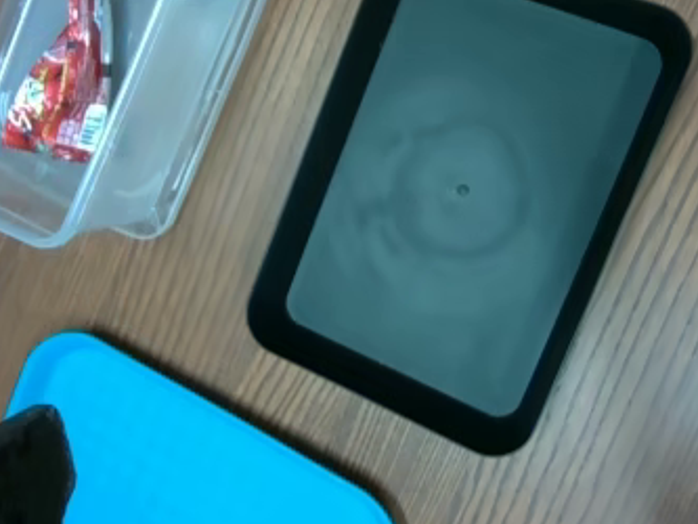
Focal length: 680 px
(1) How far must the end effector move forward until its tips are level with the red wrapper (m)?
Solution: ~0.365 meters
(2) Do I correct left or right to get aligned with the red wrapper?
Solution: Left
